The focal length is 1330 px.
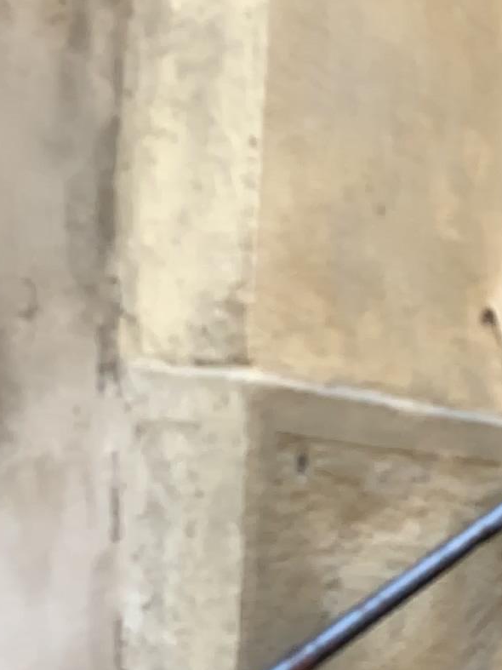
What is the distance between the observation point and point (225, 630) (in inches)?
50.4

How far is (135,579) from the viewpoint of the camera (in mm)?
1333

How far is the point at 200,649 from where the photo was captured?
1.28 meters

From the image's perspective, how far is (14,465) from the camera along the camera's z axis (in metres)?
1.27

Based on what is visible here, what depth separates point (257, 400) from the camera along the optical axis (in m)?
1.33

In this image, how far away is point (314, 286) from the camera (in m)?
1.46

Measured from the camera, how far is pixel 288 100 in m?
1.44

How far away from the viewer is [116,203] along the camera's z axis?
143 centimetres
